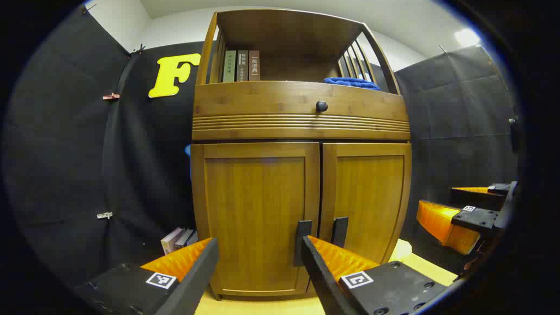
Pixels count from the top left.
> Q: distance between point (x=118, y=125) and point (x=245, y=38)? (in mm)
roughly 815 mm
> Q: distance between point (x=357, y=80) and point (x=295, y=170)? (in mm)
roughly 393 mm
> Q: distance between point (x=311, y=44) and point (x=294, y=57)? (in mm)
roughly 138 mm
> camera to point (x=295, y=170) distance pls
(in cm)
roughly 37 cm
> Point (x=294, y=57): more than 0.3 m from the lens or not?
yes
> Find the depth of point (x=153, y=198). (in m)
roughly 0.69 m
